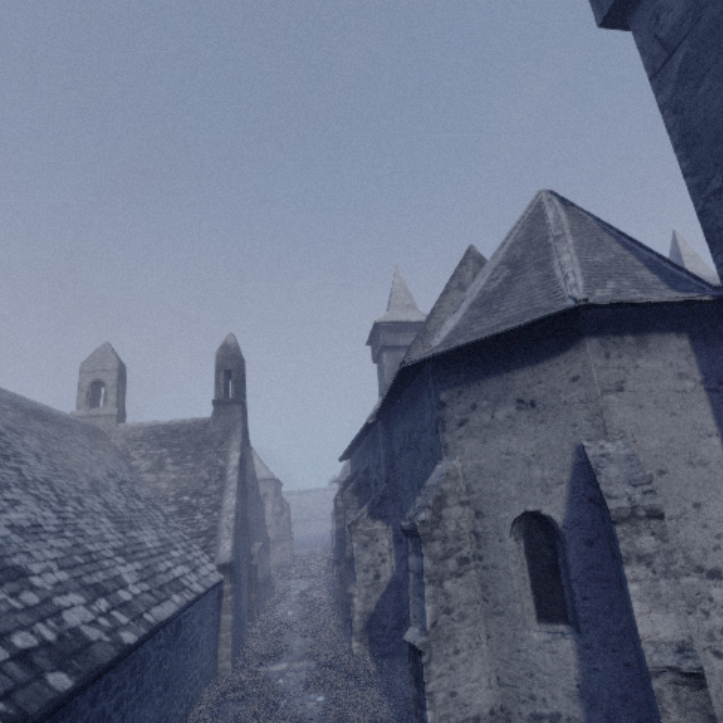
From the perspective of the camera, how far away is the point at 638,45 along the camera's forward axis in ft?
30.5

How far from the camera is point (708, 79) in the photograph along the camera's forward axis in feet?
25.4

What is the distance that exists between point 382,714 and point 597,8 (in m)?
15.7

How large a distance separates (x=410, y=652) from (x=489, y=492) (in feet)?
10.2

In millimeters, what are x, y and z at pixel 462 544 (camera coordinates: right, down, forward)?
(1930, 3429, 8919)

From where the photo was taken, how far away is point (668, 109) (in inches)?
340

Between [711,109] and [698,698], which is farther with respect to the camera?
[711,109]

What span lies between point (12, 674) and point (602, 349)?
353 inches

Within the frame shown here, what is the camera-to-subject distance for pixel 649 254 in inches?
378

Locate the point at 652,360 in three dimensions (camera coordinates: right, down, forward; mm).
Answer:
(5106, -29, 8076)

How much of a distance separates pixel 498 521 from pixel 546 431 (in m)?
1.91

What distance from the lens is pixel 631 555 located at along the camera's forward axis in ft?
20.9

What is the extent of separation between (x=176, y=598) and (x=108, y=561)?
1.72m

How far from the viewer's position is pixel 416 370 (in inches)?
434

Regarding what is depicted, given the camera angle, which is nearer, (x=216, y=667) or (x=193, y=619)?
(x=193, y=619)

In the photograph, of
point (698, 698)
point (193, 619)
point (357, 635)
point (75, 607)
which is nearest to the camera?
point (698, 698)

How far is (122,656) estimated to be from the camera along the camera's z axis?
279 inches

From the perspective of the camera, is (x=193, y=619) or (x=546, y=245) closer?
(x=546, y=245)

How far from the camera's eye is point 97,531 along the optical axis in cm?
1053

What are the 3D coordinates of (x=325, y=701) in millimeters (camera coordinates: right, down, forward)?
(-819, 8217, 11785)

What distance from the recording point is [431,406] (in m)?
10.5

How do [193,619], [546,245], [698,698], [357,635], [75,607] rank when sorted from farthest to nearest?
[357,635] > [193,619] > [546,245] > [75,607] > [698,698]

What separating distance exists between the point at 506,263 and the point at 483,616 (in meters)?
7.30
